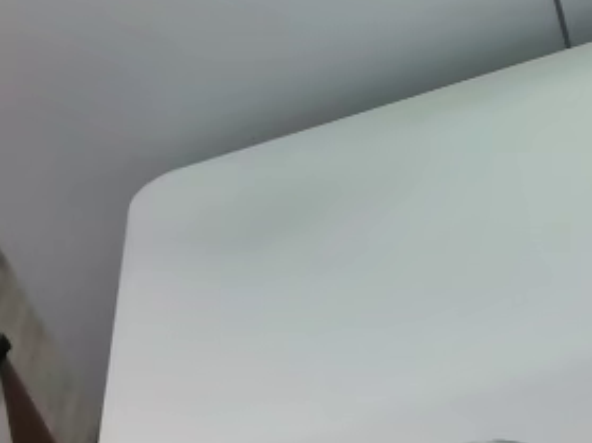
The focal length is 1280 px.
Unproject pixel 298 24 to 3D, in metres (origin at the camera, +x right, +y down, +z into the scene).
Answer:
(0.001, -0.122, 0.795)

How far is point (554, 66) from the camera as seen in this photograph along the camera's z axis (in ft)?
2.499

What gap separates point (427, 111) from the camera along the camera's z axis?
0.771 meters

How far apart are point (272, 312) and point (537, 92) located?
21.2 centimetres

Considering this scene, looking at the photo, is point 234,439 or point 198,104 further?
point 198,104

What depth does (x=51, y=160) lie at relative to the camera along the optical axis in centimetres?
85.4

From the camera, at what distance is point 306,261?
2.274ft

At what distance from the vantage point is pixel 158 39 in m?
0.801

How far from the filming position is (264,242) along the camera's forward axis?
0.719 m

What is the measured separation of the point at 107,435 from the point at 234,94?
0.874ft

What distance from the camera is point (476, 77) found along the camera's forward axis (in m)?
0.785

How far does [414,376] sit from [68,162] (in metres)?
0.348

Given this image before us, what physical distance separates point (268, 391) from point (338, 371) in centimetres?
3.5

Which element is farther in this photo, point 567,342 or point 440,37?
point 440,37

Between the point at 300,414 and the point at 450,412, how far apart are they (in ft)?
0.242

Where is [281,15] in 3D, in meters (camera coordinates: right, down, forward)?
(-0.010, -0.127, 0.792)

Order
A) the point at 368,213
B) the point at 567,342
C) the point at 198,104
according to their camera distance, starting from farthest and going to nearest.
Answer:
the point at 198,104, the point at 368,213, the point at 567,342

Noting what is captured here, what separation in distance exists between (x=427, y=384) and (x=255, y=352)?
100 millimetres

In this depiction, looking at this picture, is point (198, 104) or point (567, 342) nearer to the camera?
point (567, 342)

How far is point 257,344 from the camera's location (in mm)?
652

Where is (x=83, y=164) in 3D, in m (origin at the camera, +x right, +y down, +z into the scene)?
(-0.137, -0.038, 0.856)

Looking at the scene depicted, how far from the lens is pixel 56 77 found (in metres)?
0.817

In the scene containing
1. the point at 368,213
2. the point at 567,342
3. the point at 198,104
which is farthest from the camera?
the point at 198,104
